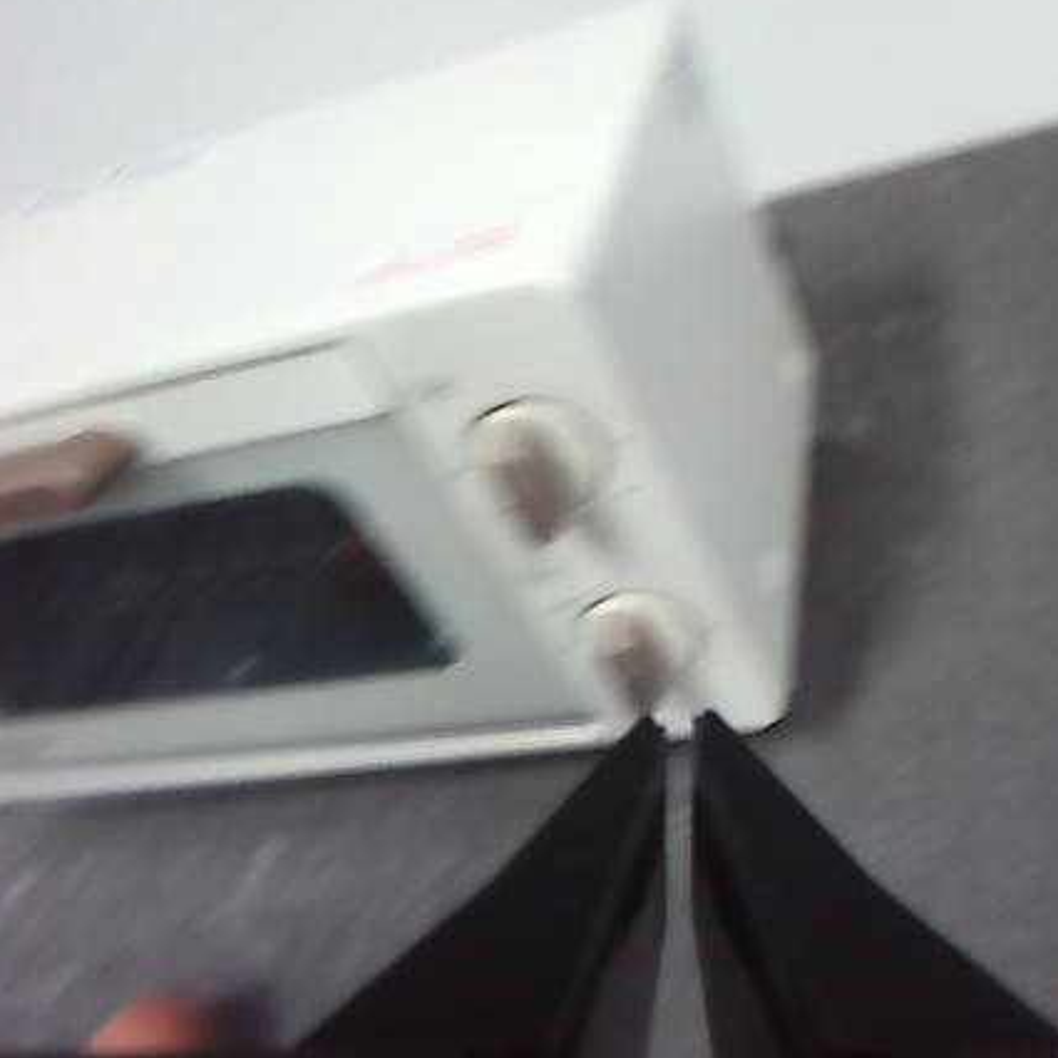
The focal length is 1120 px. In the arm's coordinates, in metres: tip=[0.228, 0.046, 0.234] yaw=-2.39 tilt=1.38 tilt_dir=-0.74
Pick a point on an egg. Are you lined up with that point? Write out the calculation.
Egg: at (160, 1026)
Going straight down, the gripper lands: below the picture
Offset right in the picture ≈ -0.241 m
Offset up in the picture ≈ 0.113 m
Picture right, in the arm's axes = (cos(yaw), sin(yaw)) = (cos(-2.39), sin(-2.39)) = (-0.731, -0.683)
Picture up, in the arm's axes = (-sin(yaw), cos(yaw)) = (0.683, -0.731)
Move = offset right × picture right + offset up × picture up = -0.241 × (-0.731, -0.683) + 0.113 × (0.683, -0.731) = (0.253, 0.082) m
Goal = tip + move = (0.228, 0.046) + (0.253, 0.082) = (0.481, 0.128) m
Distance to move = √(0.253² + 0.082²) = 0.266 m
Lined up (within 0.02 m)? 0.266 ≥ 0.02, so no
